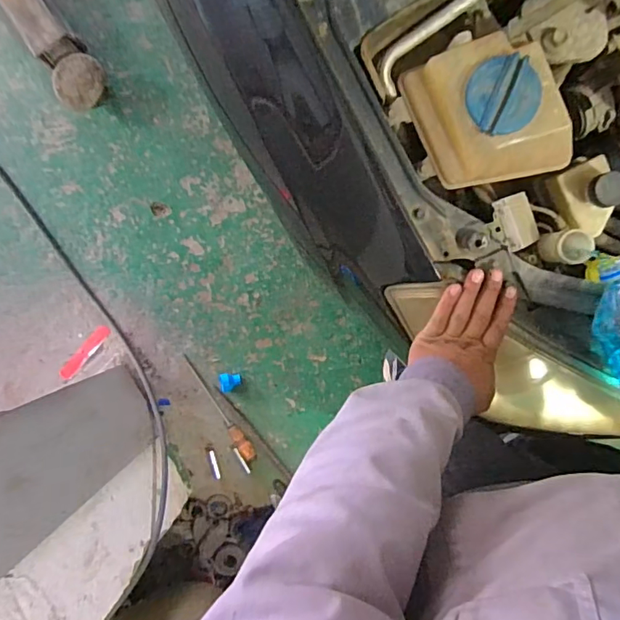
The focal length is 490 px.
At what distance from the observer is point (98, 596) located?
2.772ft

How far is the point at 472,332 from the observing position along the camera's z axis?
54.9cm

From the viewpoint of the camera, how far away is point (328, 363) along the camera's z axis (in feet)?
4.304

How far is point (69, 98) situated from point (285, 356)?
0.835 meters

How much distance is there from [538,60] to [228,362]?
1.032 m

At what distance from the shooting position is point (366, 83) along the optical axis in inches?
20.51

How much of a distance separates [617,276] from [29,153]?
1425 millimetres

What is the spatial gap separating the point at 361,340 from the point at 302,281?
226mm

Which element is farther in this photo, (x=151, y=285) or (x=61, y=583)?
(x=151, y=285)

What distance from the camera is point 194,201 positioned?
1.314 m

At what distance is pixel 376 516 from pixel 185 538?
1.170m

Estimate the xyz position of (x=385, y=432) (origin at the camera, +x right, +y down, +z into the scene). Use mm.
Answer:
(62, 100, 400)

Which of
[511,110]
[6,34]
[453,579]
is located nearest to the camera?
[453,579]

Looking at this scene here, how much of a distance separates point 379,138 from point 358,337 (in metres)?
0.828

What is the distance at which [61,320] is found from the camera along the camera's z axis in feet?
4.410

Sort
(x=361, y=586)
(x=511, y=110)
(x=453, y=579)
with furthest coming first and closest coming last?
(x=511, y=110), (x=453, y=579), (x=361, y=586)

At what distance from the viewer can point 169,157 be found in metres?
1.313

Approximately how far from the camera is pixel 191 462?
1356 millimetres

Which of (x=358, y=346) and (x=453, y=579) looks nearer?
(x=453, y=579)

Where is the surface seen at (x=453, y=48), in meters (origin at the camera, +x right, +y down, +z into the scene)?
(0.151, -0.275, 0.513)

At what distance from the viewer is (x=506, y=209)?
56.2 cm

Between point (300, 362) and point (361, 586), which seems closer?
point (361, 586)

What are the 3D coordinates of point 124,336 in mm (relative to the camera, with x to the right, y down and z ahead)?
(-512, 72, 1345)
